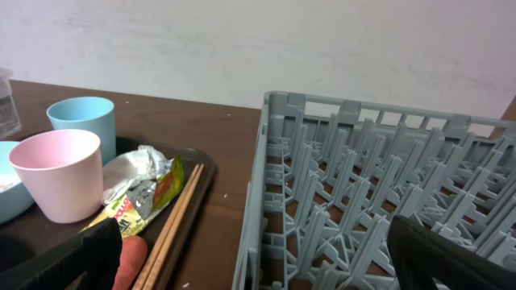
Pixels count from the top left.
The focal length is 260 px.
TCP lateral offset to the pinkish-white plastic cup at x=56, y=158 (centimeters) = left: 22.4
the light-blue cup at x=85, y=113 lateral offset from the gripper axis (centimeters) = left: 23.8
the bowl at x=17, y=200 side relative to gripper (left/right) = left
